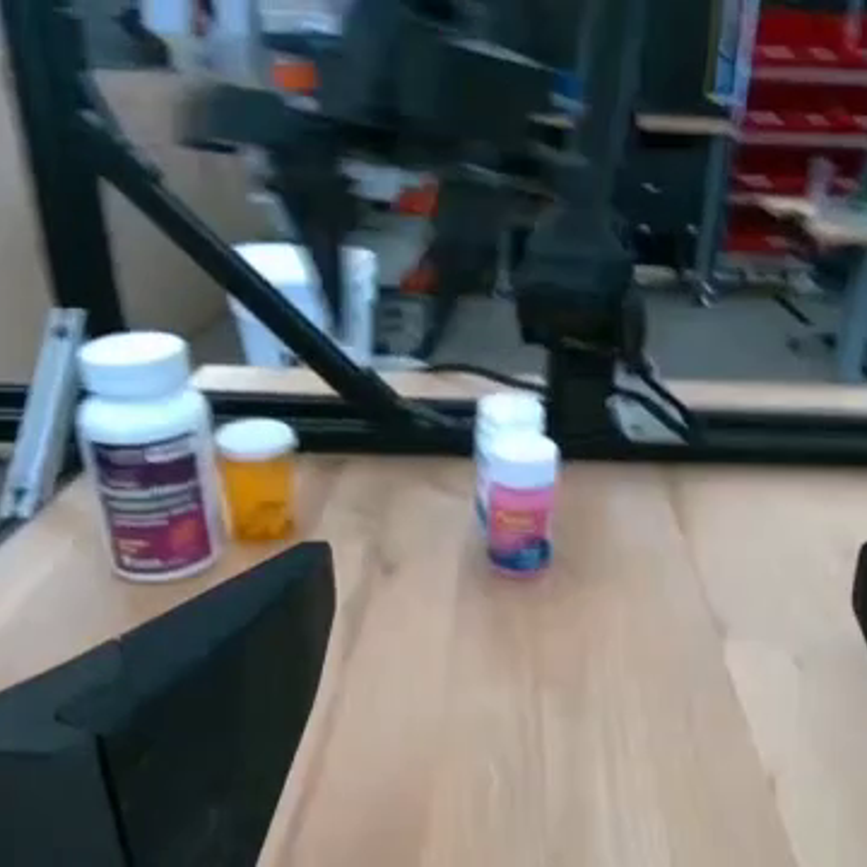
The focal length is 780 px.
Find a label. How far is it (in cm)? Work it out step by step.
Pixel: (148, 473)
Endpoints: (104, 513), (203, 492)
Span in the image = sqrt((203 - 104)^2 + (513 - 492)^2) = 101 px
Real span ≈ 5.2 cm
Depth = focal length * real span / span in the image = 780 * 5.2 / 101 = 40.2 cm
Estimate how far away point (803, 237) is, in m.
2.385
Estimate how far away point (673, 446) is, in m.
0.593
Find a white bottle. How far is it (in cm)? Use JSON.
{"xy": [511, 413], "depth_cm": 47.0}
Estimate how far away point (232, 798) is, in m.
0.077
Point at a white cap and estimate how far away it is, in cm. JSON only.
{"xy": [133, 362], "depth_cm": 39.3}
